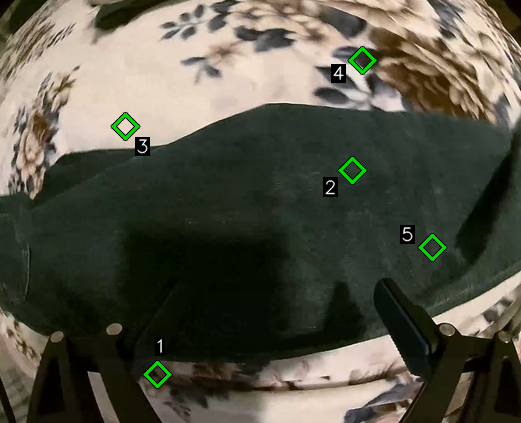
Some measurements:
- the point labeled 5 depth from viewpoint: 15.1 cm
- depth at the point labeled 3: 20.7 cm
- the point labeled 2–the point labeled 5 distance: 9.4 cm
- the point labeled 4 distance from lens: 18.6 cm
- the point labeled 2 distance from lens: 16.3 cm
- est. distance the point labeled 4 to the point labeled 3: 25.4 cm
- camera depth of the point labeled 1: 18.1 cm
